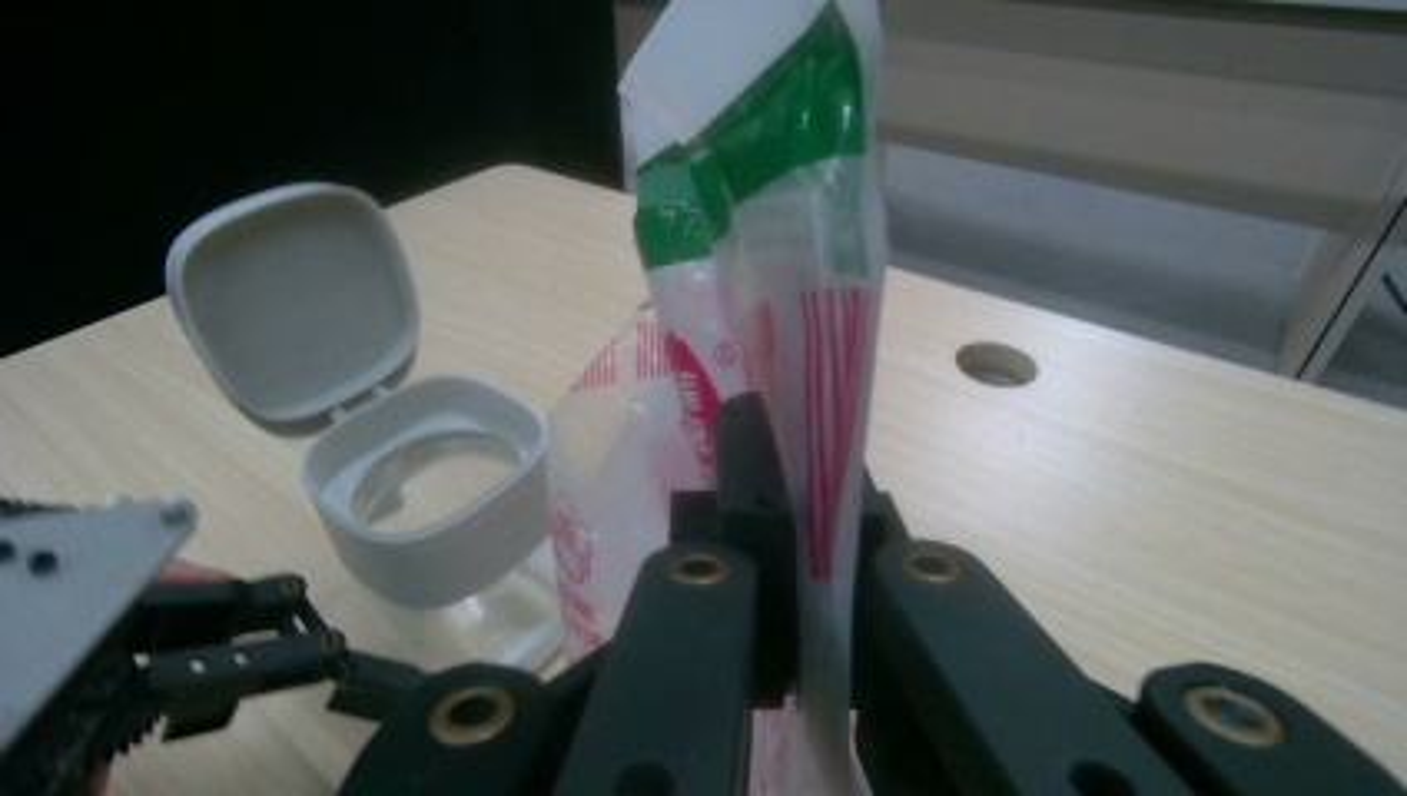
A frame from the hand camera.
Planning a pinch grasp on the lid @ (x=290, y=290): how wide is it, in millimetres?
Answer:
74
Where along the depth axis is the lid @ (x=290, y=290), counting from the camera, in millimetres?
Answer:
243
